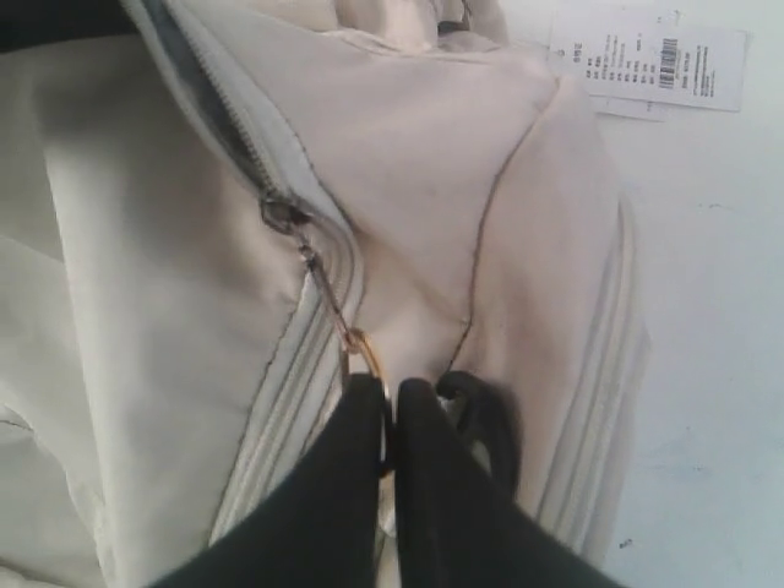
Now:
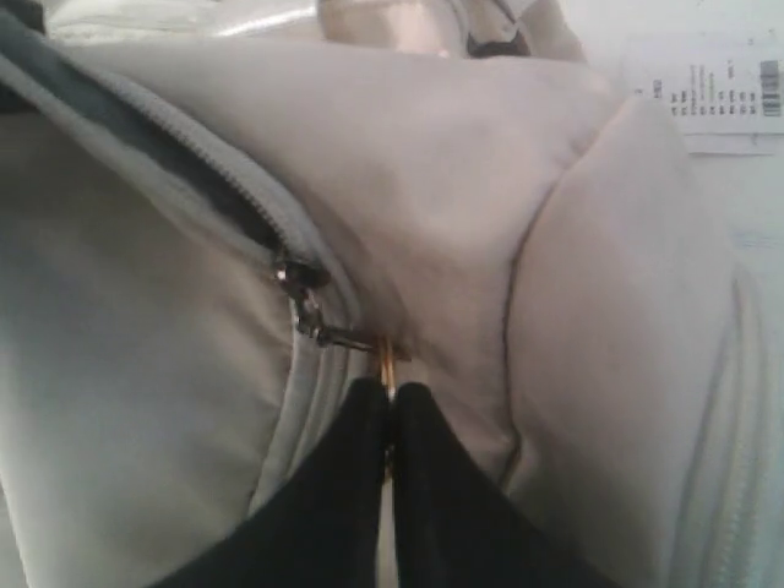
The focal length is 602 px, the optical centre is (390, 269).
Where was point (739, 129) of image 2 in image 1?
[638, 96]
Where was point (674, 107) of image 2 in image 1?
[588, 70]
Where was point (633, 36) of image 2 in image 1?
[561, 1]
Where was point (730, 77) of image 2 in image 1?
[638, 50]
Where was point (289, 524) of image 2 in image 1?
on the gripper
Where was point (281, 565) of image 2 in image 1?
on the gripper
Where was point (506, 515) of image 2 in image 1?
on the gripper
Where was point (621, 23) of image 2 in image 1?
out of view
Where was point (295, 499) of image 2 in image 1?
on the gripper
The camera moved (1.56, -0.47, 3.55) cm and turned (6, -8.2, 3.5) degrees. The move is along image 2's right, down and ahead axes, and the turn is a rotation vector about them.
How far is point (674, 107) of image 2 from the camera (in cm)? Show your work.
Same point in image 1: (588, 70)
Lens distortion: small
With the camera's turn undone = (588, 70) rotated by (-6, 8.2, -3.5) degrees = (670, 114)
Parallax in y = 114 − 107 = 7 px, too small to triangulate
Depth by eye ≈ 31.5 cm
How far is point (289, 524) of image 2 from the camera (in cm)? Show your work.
Same point in image 1: it moves with the camera, so can't triangulate
Depth by eye ≈ 7.1 cm
